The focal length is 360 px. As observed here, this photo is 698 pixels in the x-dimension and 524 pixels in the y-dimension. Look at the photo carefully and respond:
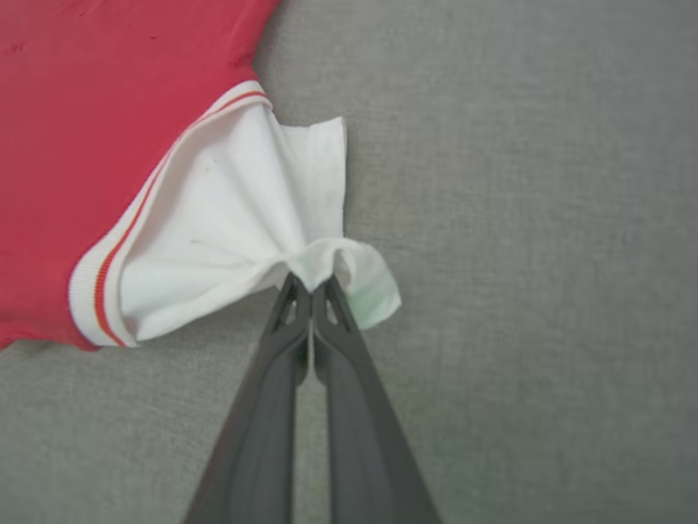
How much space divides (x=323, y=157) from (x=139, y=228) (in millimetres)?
89

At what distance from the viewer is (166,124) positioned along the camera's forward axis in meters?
0.181

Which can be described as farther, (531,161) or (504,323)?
(531,161)

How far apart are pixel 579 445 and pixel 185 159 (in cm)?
19.5

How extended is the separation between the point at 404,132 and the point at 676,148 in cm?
13.1

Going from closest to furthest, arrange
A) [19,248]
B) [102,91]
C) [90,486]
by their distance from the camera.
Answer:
[90,486], [19,248], [102,91]

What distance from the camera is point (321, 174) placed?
0.542ft

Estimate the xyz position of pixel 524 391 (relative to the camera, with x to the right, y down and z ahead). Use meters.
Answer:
(0.066, 0.049, 0.142)

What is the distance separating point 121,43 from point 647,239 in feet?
1.003

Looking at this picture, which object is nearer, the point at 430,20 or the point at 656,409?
the point at 656,409

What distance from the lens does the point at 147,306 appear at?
5.27 inches

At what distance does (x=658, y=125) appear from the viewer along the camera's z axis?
187mm

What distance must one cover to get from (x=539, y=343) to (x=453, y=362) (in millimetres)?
35

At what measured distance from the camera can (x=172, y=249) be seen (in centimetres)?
14.1

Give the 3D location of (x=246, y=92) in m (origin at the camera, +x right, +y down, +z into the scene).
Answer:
(-0.051, -0.086, 0.172)

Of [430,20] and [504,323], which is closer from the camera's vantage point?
[504,323]

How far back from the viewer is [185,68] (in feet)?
0.638

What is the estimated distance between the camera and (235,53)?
0.196 metres

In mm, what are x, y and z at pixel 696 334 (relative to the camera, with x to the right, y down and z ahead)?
(135, 28, 147)

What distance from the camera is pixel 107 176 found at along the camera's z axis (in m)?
0.173

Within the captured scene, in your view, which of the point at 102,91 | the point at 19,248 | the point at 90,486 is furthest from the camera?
the point at 102,91

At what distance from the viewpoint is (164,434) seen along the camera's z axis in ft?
0.444

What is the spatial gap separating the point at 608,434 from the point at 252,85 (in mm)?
215
